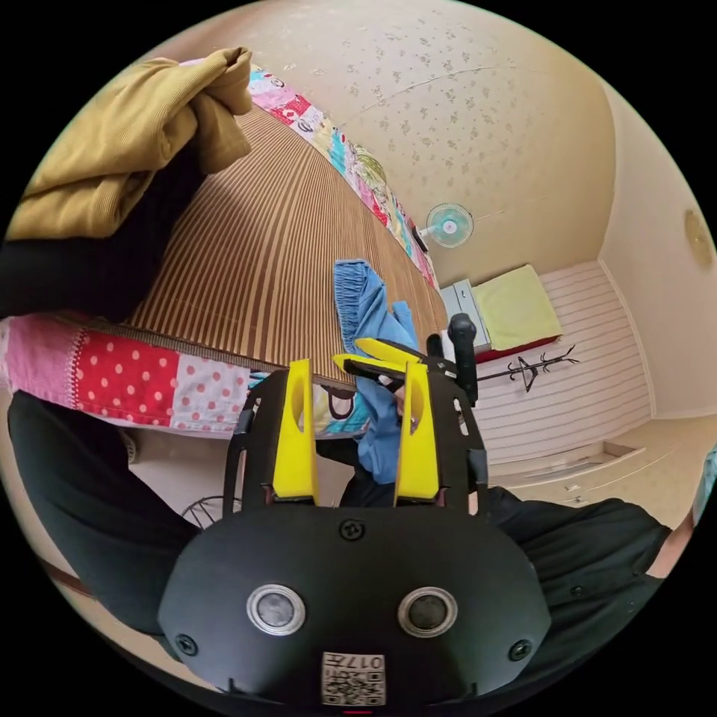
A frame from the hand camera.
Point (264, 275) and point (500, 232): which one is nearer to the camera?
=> point (264, 275)
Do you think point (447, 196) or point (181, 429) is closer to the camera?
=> point (181, 429)
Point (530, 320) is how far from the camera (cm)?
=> 180.5 cm
